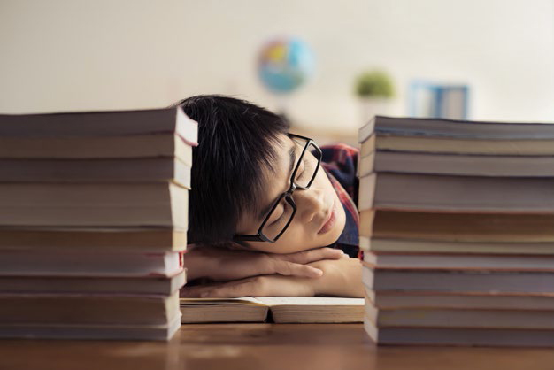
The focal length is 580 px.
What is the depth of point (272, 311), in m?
0.688
